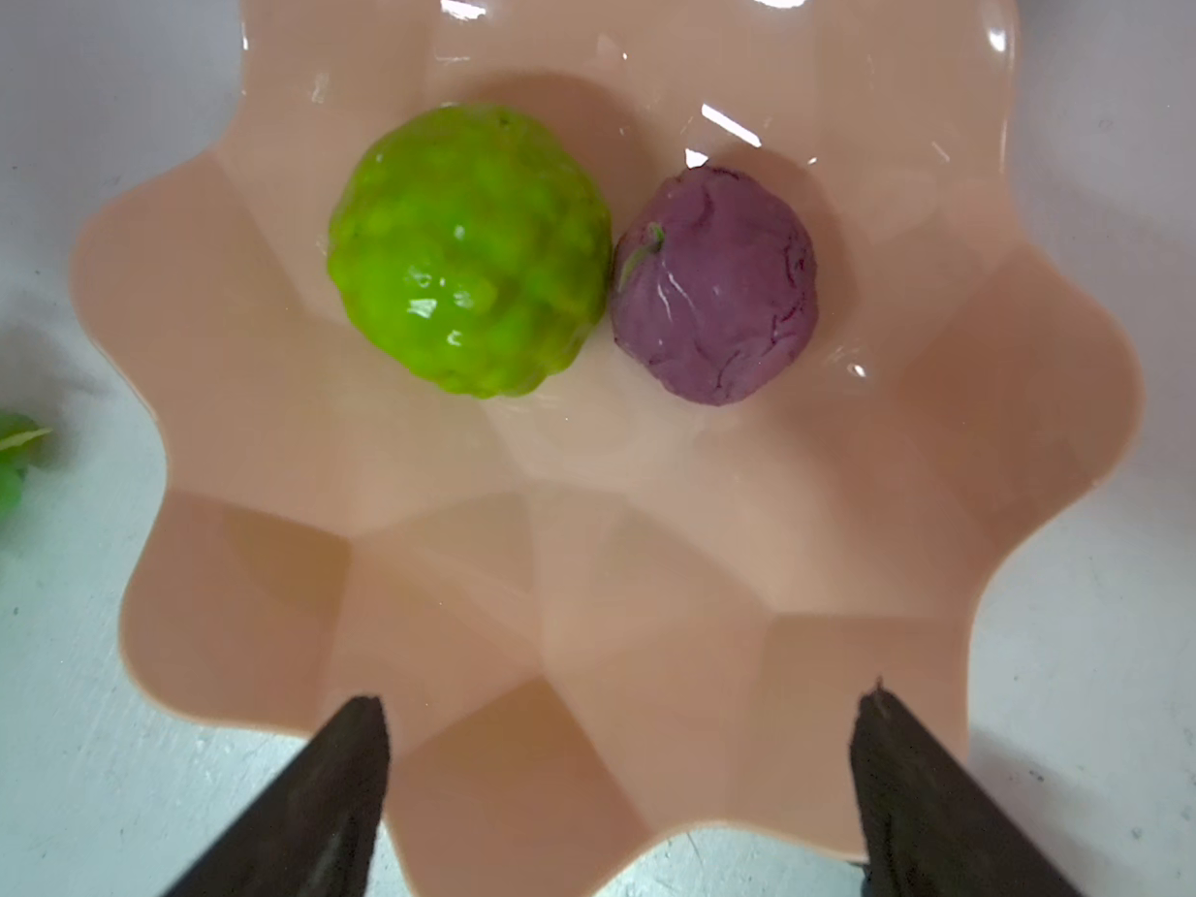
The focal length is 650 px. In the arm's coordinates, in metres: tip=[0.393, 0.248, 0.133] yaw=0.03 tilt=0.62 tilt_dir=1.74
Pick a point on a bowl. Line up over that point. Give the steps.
Bowl: at (621, 585)
Going straight down, the gripper lands at: (649, 591)
Gap right in the picture ≈ -0.009 m
Gap up in the picture ≈ 0.001 m
Picture right, in the arm's axes = (cos(yaw), sin(yaw)) = (cos(0.03), sin(0.03)) = (1.000, 0.030)
Picture up, in the arm's axes = (-sin(yaw), cos(yaw)) = (-0.030, 1.000)
Move = gap right · picture right + gap up · picture up = -0.009 · (1.000, 0.030) + 0.001 · (-0.030, 1.000) = (-0.009, 0.001) m
Goal = tip + move = (0.393, 0.248) + (-0.009, 0.001) = (0.384, 0.249) m
Length of the move = √((-0.009)² + 0.001²) = 0.009 m
Lined up to begin with (within 0.02 m)? 0.009 < 0.02, so yes
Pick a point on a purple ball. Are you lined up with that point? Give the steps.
Purple ball: at (718, 270)
Going straight down, the gripper lands at: (649, 591)
Gap right in the picture ≈ 0.020 m
Gap up in the picture ≈ 0.078 m
Picture right, in the arm's axes = (cos(yaw), sin(yaw)) = (cos(0.03), sin(0.03)) = (1.000, 0.030)
Picture up, in the arm's axes = (-sin(yaw), cos(yaw)) = (-0.030, 1.000)
Move = gap right · picture right + gap up · picture up = 0.020 · (1.000, 0.030) + 0.078 · (-0.030, 1.000) = (0.018, 0.079) m
Goal = tip + move = (0.393, 0.248) + (0.018, 0.079) = (0.411, 0.327) m
Length of the move = √(0.018² + 0.079²) = 0.081 m
Lined up (within 0.02 m)? 0.081 ≥ 0.02, so no
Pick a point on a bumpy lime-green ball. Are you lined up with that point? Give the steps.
Bumpy lime-green ball: at (473, 221)
Going straight down, the gripper lands at: (649, 591)
Gap right in the picture ≈ -0.036 m
Gap up in the picture ≈ 0.087 m
Picture right, in the arm's axes = (cos(yaw), sin(yaw)) = (cos(0.03), sin(0.03)) = (1.000, 0.030)
Picture up, in the arm's axes = (-sin(yaw), cos(yaw)) = (-0.030, 1.000)
Move = gap right · picture right + gap up · picture up = -0.036 · (1.000, 0.030) + 0.087 · (-0.030, 1.000) = (-0.039, 0.086) m
Goal = tip + move = (0.393, 0.248) + (-0.039, 0.086) = (0.354, 0.334) m
Length of the move = √((-0.039)² + 0.086²) = 0.094 m
Lined up (within 0.02 m)? 0.094 ≥ 0.02, so no
